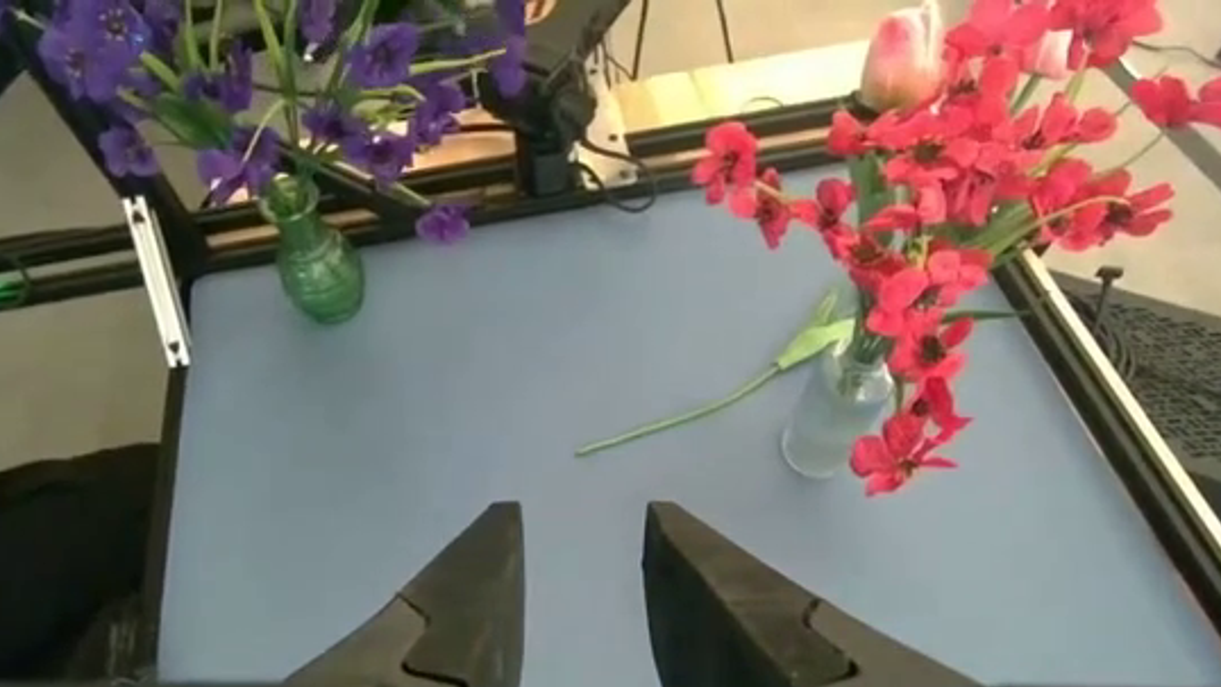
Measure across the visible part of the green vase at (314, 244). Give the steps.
Actual size ≈ 6.0 cm
Edge pixels: (277, 268), (337, 231)
Size in the image = √((337 − 277)² + (268 − 231)²) = 70 px
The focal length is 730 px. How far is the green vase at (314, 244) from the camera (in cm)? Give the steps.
Depth = focal length × actual size / size in the image = 730 × 6.0 / 70 = 62.6 cm
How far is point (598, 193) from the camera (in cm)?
71.4
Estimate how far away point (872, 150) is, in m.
0.32
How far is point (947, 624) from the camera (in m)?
0.50
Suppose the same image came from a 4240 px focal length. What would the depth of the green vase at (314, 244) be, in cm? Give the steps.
Depth = focal length × actual size / size in the image = 4240 × 6.0 / 70 = 363.4 cm
